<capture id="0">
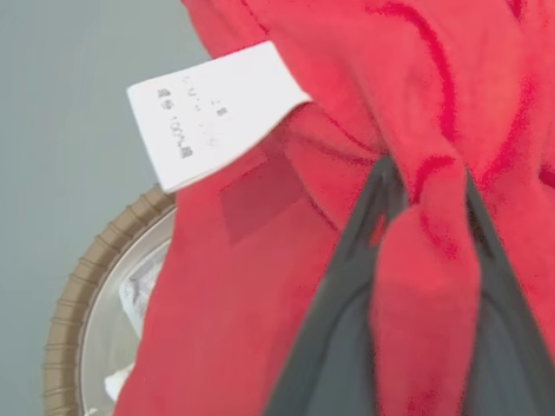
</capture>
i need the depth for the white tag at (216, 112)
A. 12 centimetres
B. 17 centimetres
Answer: A. 12 centimetres
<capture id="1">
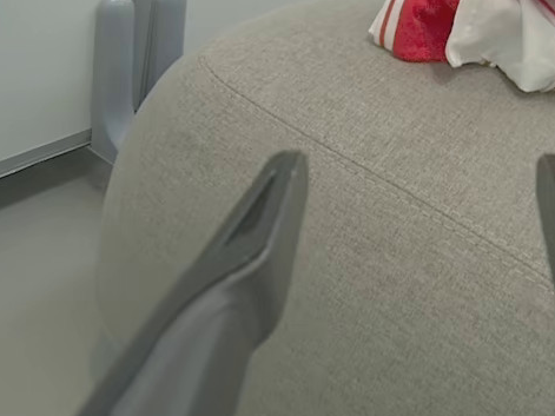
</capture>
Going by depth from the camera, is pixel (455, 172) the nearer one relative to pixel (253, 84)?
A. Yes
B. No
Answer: A. Yes
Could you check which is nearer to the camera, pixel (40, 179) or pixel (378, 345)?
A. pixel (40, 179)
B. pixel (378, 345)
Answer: B. pixel (378, 345)
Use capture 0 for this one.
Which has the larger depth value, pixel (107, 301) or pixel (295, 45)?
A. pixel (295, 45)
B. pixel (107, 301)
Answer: B. pixel (107, 301)
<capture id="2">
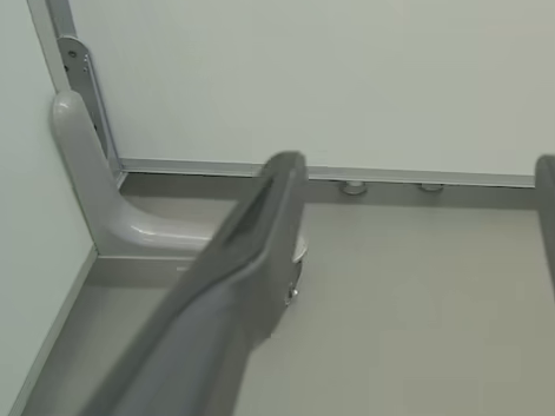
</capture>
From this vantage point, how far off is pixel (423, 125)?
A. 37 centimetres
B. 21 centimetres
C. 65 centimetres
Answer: C. 65 centimetres
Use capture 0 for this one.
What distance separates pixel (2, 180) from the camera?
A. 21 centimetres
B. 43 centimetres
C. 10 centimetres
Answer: B. 43 centimetres
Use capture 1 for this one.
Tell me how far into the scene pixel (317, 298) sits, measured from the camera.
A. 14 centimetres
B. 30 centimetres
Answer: B. 30 centimetres
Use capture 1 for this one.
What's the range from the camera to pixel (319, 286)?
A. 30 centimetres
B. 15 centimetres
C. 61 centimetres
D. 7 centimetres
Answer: A. 30 centimetres
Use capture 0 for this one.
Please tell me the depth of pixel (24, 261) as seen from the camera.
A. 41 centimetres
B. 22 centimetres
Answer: A. 41 centimetres
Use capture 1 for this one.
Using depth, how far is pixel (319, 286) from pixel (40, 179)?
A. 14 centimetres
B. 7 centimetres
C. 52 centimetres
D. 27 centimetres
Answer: C. 52 centimetres
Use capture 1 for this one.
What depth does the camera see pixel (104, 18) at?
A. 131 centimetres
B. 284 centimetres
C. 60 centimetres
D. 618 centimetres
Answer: C. 60 centimetres
